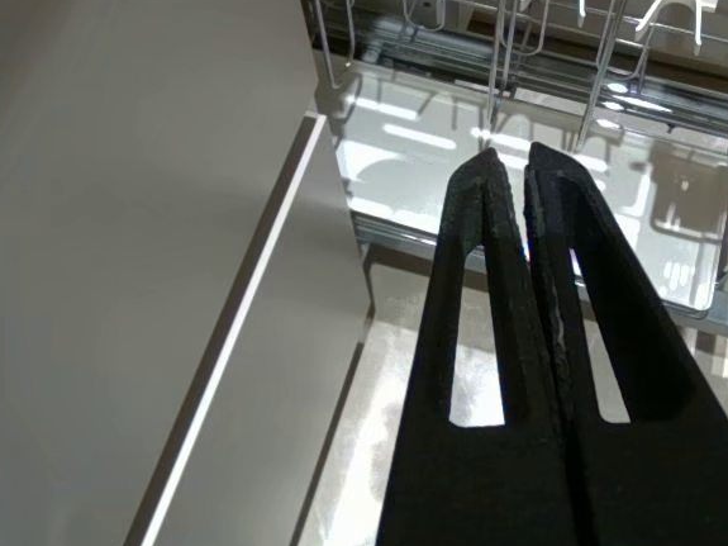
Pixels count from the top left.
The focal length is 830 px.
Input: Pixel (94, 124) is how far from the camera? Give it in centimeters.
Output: 28.0
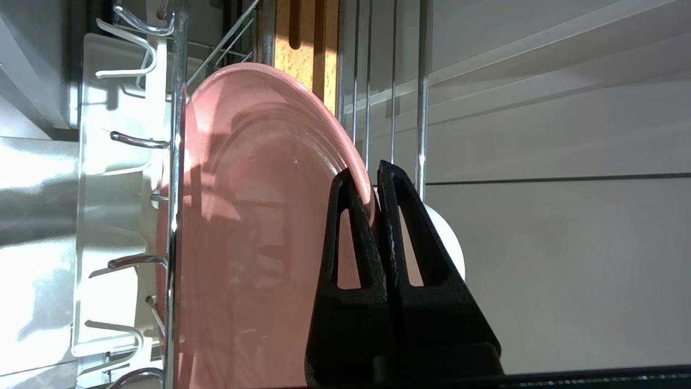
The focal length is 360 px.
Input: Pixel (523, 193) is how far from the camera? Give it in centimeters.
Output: 32.1
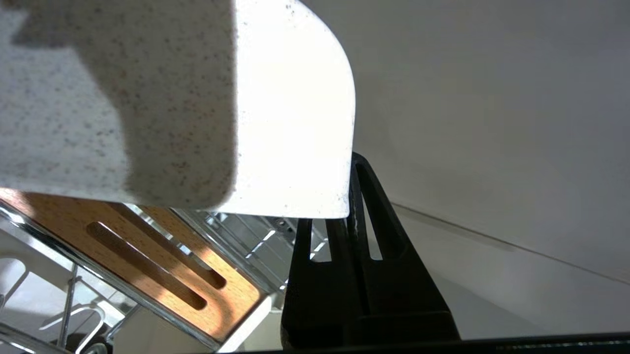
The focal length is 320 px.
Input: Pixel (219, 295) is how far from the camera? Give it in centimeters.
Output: 22.3
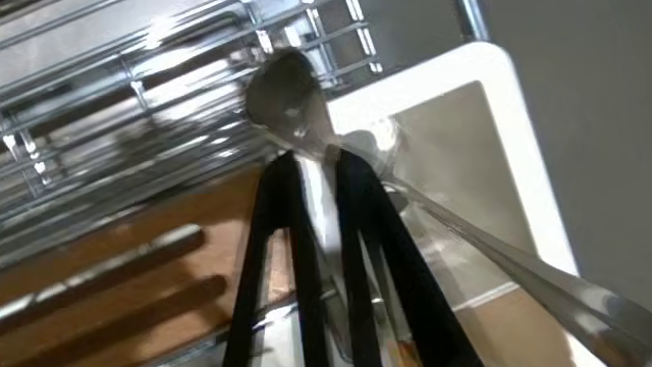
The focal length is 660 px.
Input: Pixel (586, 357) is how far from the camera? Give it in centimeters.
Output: 24.2
